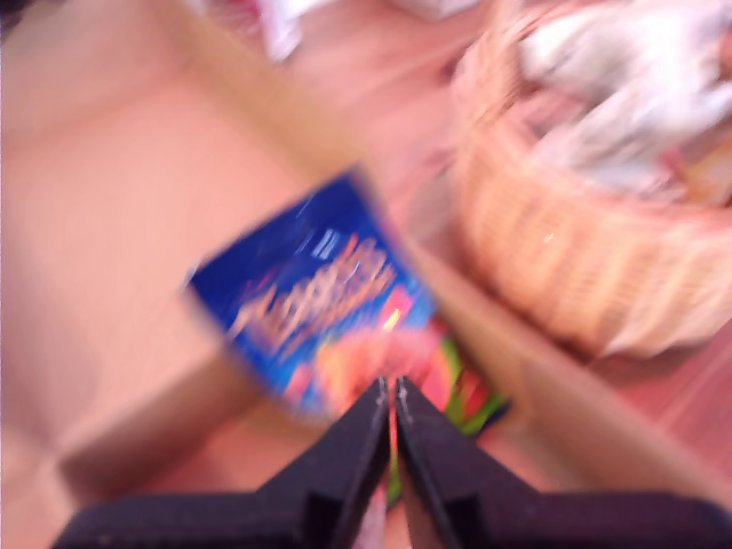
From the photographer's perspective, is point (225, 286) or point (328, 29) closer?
point (225, 286)

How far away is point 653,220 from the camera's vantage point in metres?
0.229

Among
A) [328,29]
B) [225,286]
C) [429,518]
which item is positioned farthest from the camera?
[328,29]

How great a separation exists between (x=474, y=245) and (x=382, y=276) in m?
0.074

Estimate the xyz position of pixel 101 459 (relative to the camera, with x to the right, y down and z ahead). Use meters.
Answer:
(-0.120, 0.079, 0.229)

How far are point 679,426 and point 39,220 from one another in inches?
17.11

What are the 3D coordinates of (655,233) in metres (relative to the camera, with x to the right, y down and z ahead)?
(0.123, -0.020, 0.228)

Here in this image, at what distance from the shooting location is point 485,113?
270mm

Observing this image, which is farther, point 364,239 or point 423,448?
point 364,239

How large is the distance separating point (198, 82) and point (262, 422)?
33.0cm

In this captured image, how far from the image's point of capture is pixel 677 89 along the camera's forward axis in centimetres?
27.5

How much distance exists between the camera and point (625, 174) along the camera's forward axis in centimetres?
30.1

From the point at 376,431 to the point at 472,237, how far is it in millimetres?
223

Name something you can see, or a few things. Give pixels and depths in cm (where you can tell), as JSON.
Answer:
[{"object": "box", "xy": [102, 228]}, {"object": "blue bag", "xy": [319, 299], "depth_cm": 25.8}]

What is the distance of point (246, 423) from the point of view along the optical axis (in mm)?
288

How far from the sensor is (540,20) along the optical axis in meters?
0.330

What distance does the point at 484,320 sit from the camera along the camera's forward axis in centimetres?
25.7

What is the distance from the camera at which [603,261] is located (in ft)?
0.796
